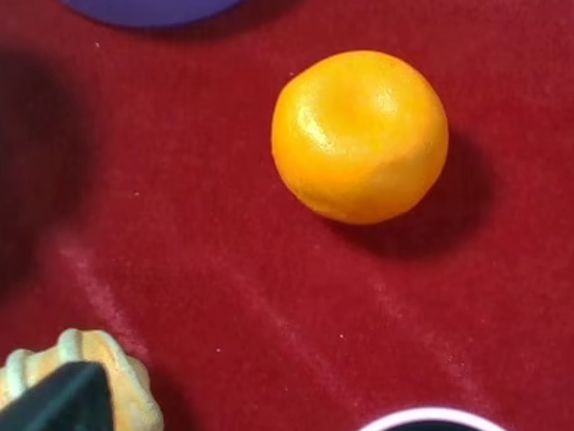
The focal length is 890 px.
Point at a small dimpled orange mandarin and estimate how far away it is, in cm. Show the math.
Pixel: (358, 122)
Opposite edges: (281, 177), (439, 98)
Size in the image = sqrt((439 - 281)^2 + (177 - 98)^2) = 177 px
Physical size ≈ 7.2 cm
Distance = focal length * physical size / size in the image = 890 * 7.2 / 177 = 36.2 cm
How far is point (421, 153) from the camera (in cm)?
35.6
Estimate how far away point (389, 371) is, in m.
0.362
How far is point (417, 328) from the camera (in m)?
0.371
